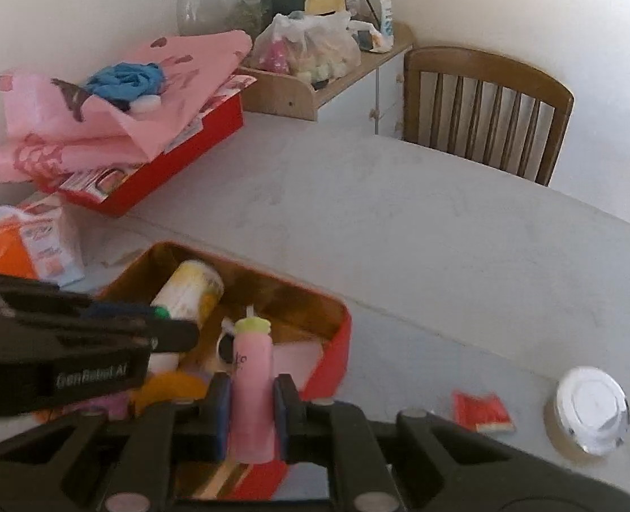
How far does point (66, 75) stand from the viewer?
548 millimetres

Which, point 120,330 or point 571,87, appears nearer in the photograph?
point 120,330

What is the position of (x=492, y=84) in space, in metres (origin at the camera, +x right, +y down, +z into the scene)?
(0.482, -0.453, 0.982)

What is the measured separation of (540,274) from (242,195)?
0.356 m

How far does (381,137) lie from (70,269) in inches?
18.11

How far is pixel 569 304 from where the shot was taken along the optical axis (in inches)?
14.40

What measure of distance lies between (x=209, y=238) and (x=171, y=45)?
35.9 cm

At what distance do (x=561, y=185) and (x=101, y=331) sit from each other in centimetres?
126.6

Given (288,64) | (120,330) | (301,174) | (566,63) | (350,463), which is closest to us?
(350,463)

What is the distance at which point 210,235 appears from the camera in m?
0.454

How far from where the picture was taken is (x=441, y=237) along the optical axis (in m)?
0.441

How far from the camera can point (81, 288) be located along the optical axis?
1.299 feet

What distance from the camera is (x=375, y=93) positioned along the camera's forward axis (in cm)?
89.0

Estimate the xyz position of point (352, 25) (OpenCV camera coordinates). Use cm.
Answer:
(10.2, -53.5, 87.6)

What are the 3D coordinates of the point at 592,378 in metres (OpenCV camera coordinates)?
(0.230, 0.092, 0.277)

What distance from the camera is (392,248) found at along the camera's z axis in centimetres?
43.0

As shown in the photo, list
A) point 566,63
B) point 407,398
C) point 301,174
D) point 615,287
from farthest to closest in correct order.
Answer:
point 566,63 → point 301,174 → point 615,287 → point 407,398

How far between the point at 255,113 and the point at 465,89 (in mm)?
642

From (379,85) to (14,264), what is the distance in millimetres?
813

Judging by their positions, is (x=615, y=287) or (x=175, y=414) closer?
(x=175, y=414)

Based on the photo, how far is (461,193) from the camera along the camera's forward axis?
50.3 centimetres

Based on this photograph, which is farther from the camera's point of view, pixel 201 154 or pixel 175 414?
pixel 201 154

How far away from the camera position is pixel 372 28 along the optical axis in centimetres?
87.8
